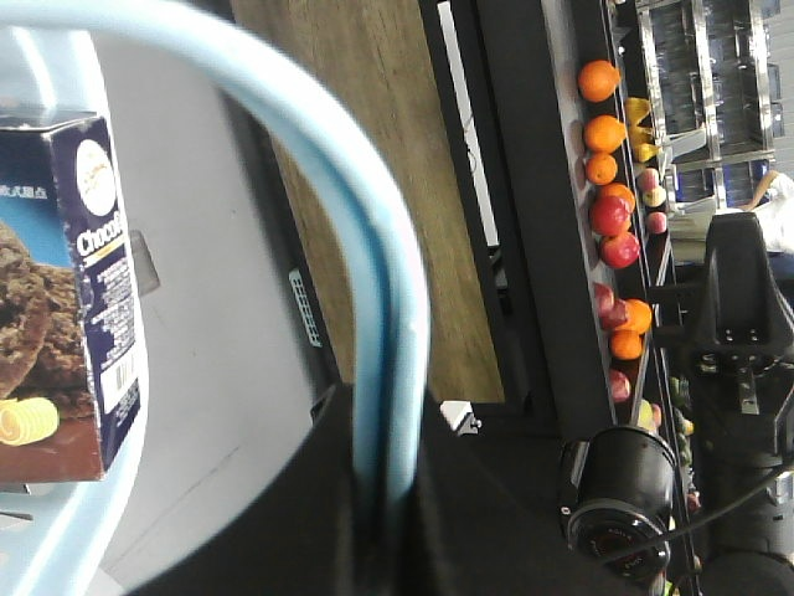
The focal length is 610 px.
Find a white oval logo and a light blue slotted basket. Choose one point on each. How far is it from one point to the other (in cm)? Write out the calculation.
White oval logo: pixel (92, 164), depth ~ 19.1 cm
Light blue slotted basket: pixel (53, 558), depth ~ 23.0 cm
Difference across the image ~ 14.4 cm
Depth difference = 23.0 - 19.1 = 3.9 cm
Distance = sqrt(difference across the image**2 + depth difference**2) = sqrt(14.4**2 + 3.9**2) = 14.9 cm
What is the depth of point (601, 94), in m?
1.440
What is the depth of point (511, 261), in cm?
117.5
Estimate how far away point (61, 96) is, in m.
0.198
